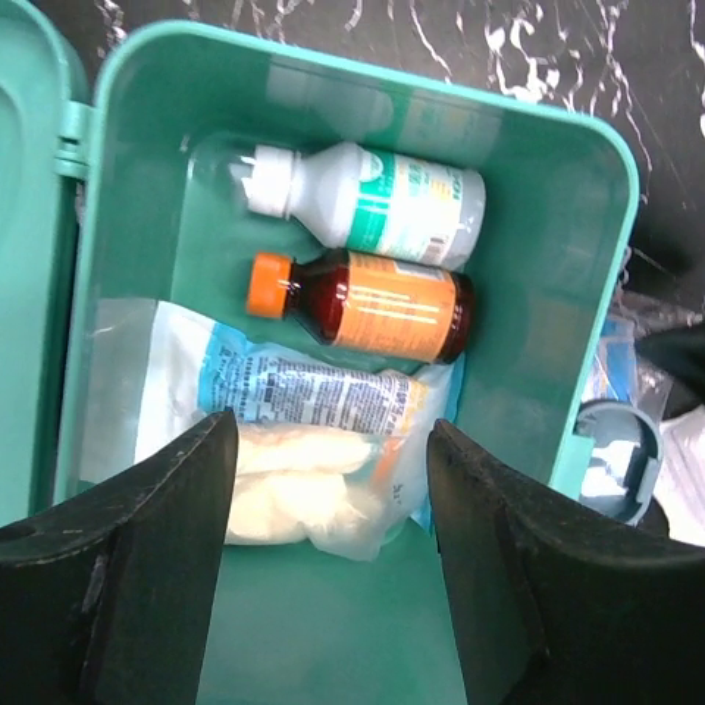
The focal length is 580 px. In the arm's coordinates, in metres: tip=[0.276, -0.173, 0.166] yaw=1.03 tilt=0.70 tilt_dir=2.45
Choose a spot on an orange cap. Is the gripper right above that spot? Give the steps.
Orange cap: at (269, 285)
Going straight down, the gripper lands at: (299, 346)
Error right in the image ≈ -0.014 m
Error up in the image ≈ 0.030 m
Image right, in the arm's axes = (cos(yaw), sin(yaw)) = (cos(1.03), sin(1.03)) = (0.515, 0.857)
Image up, in the arm's axes = (-sin(yaw), cos(yaw)) = (-0.857, 0.515)
Move = error right × image right + error up × image up = -0.014 × (0.515, 0.857) + 0.030 × (-0.857, 0.515) = (-0.033, 0.003) m
New position = tip + move = (0.276, -0.173) + (-0.033, 0.003) = (0.243, -0.170) m
Distance to move = √((-0.033)² + 0.003²) = 0.033 m
Lined up (within 0.02 m)? 0.033 ≥ 0.02, so no
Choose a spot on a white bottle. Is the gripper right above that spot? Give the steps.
White bottle: at (369, 203)
Going straight down, the gripper lands at: (299, 346)
Error right in the image ≈ 0.028 m
Error up in the image ≈ 0.064 m
Image right, in the arm's axes = (cos(yaw), sin(yaw)) = (cos(1.03), sin(1.03)) = (0.515, 0.857)
Image up, in the arm's axes = (-sin(yaw), cos(yaw)) = (-0.857, 0.515)
Move = error right × image right + error up × image up = 0.028 × (0.515, 0.857) + 0.064 × (-0.857, 0.515) = (-0.040, 0.057) m
New position = tip + move = (0.276, -0.173) + (-0.040, 0.057) = (0.236, -0.116) m
Distance to move = √((-0.040)² + 0.057²) = 0.070 m
Lined up (within 0.02 m)? 0.070 ≥ 0.02, so no
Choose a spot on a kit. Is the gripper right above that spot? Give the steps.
Kit: at (523, 382)
Going straight down, the gripper lands at: (299, 346)
Error right in the image ≈ 0.080 m
Error up in the image ≈ -0.003 m
Image right, in the arm's axes = (cos(yaw), sin(yaw)) = (cos(1.03), sin(1.03)) = (0.515, 0.857)
Image up, in the arm's axes = (-sin(yaw), cos(yaw)) = (-0.857, 0.515)
Move = error right × image right + error up × image up = 0.080 × (0.515, 0.857) + (-0.003) × (-0.857, 0.515) = (0.044, 0.067) m
New position = tip + move = (0.276, -0.173) + (0.044, 0.067) = (0.320, -0.106) m
Distance to move = √(0.044² + 0.067²) = 0.080 m
Lined up (within 0.02 m)? 0.080 ≥ 0.02, so no
